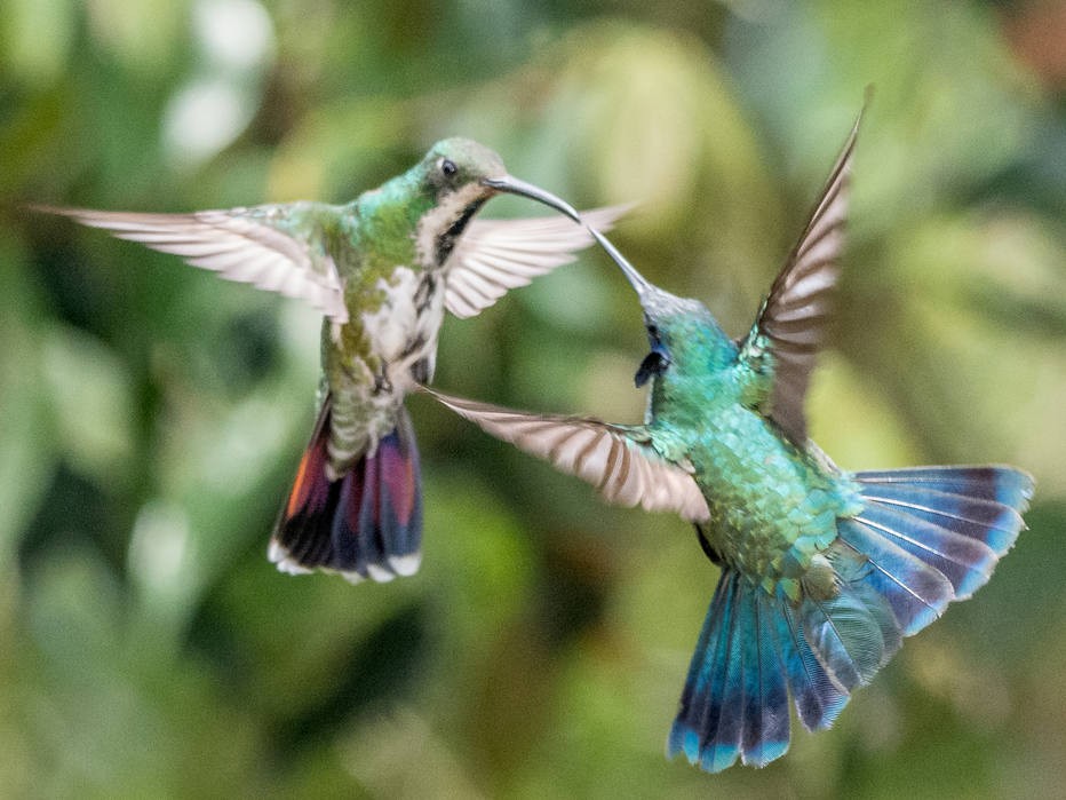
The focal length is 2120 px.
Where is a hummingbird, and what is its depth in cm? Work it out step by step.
Pixel: (774, 505)
Edge pixels: (601, 235), (852, 688)
Size in the image = sqrt((852 - 601)**2 + (688 - 235)**2) = 518 px
True size ~ 12.0 cm
Distance from the camera = focal length * true size / size in the image = 2120 * 12.0 / 518 = 49.1 cm
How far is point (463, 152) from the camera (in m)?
0.462
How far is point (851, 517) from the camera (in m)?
0.513
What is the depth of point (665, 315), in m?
0.468
